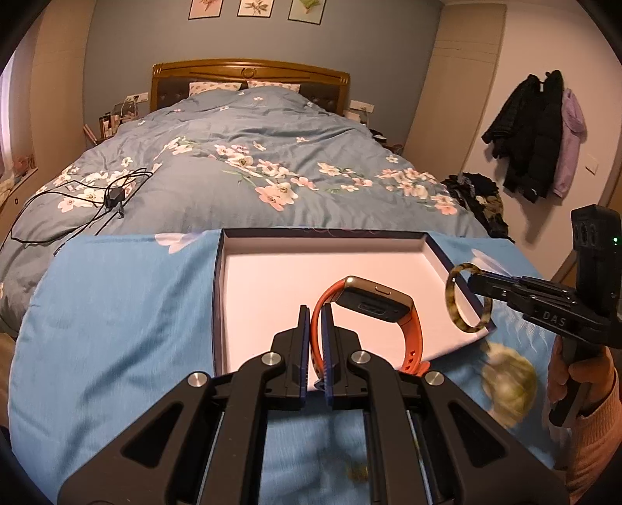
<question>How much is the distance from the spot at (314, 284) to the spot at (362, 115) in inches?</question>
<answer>94.0</answer>
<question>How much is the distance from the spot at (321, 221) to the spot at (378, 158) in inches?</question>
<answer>25.1</answer>
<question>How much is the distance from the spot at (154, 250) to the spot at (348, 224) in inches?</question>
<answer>15.6</answer>
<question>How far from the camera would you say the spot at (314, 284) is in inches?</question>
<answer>10.4</answer>
